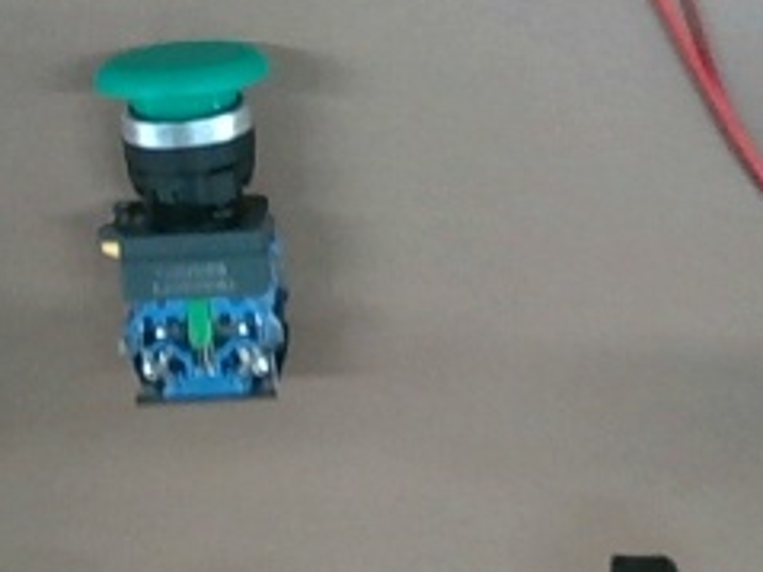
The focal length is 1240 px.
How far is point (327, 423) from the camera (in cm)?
30.9
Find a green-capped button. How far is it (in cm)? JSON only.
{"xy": [173, 81], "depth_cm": 26.2}
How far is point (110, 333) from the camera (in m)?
0.305
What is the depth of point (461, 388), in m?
0.306
